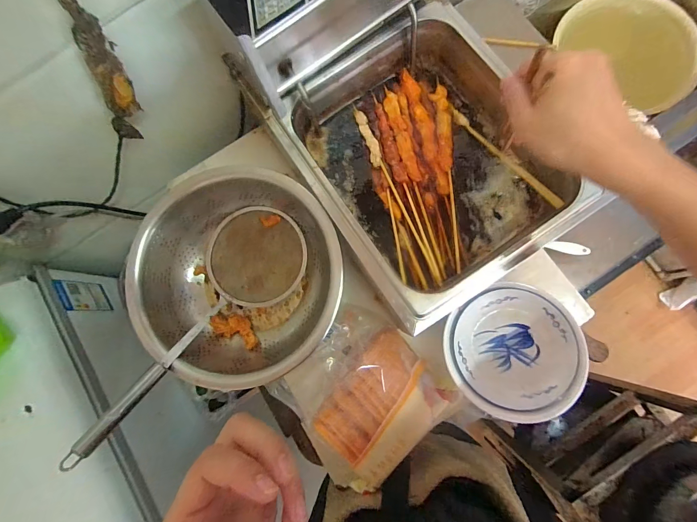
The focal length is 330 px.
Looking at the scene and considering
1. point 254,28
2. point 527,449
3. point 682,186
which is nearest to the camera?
point 682,186

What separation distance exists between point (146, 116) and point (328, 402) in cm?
48.7

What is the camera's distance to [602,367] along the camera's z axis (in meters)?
1.271

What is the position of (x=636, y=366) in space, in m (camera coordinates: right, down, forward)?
(1.051, 0.386, 1.197)

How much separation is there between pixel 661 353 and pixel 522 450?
702mm

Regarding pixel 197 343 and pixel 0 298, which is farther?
pixel 0 298

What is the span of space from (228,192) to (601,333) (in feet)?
4.798

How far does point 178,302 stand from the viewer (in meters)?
0.459

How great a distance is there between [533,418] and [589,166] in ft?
0.999

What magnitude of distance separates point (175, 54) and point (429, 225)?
42.8 cm

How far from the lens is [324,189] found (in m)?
0.395

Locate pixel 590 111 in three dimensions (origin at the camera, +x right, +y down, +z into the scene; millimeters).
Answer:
(171, -106, 232)

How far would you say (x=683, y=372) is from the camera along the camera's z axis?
3.604ft

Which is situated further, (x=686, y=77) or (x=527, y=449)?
(x=527, y=449)

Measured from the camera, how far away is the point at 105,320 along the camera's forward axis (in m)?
0.647

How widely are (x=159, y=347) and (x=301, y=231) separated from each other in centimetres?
22.8

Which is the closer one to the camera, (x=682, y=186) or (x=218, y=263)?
(x=682, y=186)

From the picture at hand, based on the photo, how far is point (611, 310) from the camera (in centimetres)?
126.9

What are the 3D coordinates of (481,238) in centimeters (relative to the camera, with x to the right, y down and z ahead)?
(17.4, -2.9, 42.9)

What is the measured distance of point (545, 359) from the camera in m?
0.414

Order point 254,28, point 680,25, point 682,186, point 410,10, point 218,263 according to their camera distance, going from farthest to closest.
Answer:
point 680,25 > point 218,263 > point 410,10 > point 254,28 > point 682,186

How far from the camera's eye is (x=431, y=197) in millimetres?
450

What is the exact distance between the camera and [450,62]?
449 mm
